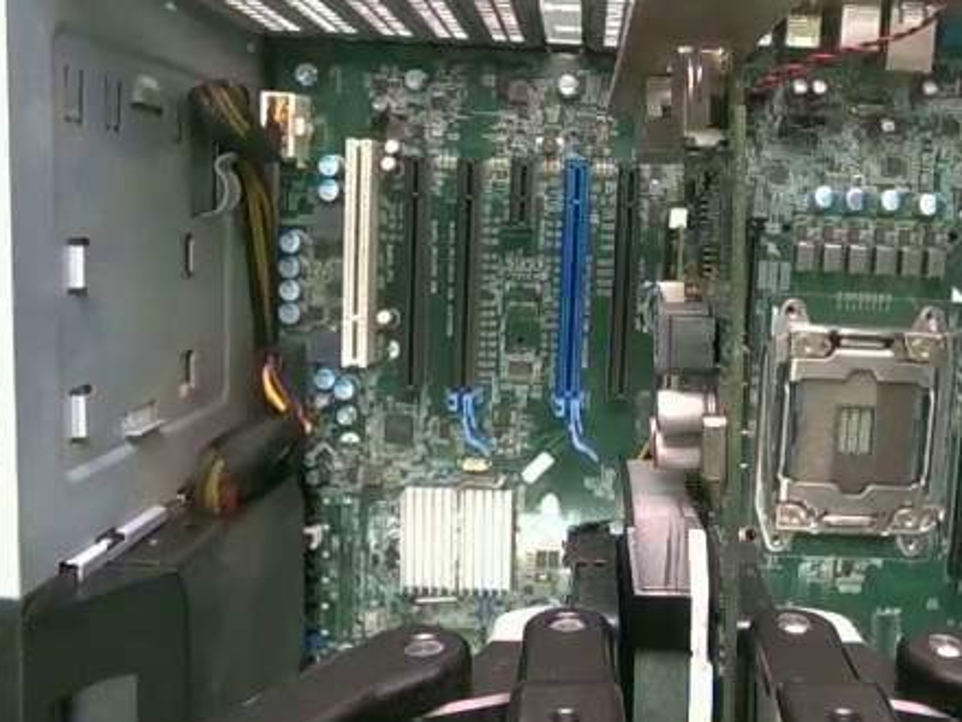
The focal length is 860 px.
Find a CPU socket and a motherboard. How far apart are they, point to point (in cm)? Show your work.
CPU socket: pixel (855, 397), depth ~ 34.3 cm
Motherboard: pixel (523, 298), depth ~ 33.8 cm
Offset in the image plane ~ 13.7 cm
Depth offset = 34.3 - 33.8 = 0.5 cm
Total distance = sqrt(offset in the image plane**2 + depth offset**2) = sqrt(13.7**2 + 0.5**2) = 13.7 cm
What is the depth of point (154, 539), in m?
0.247
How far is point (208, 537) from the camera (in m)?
0.254
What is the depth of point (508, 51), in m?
0.330
